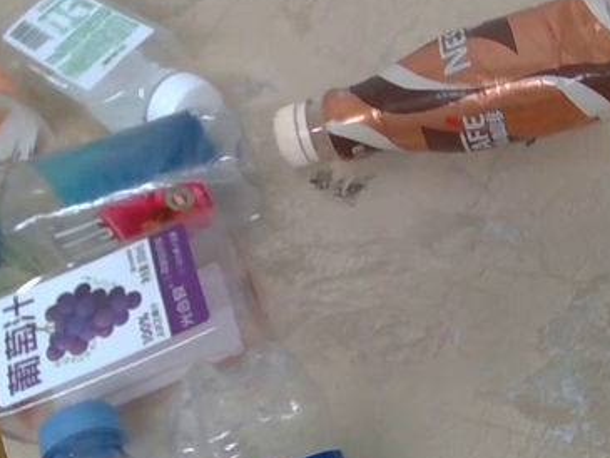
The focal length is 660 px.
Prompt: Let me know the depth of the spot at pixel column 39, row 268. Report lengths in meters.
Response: Looks like 0.314 meters.

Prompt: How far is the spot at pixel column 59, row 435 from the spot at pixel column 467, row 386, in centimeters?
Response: Roughly 16.4 centimeters.

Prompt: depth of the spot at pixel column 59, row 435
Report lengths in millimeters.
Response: It's about 260 millimeters away.

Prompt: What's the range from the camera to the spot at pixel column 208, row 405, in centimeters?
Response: That's 22.6 centimeters.

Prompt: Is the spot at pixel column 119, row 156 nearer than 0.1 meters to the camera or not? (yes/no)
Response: No

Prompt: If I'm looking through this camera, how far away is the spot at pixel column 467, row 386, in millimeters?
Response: The depth is 272 millimeters.

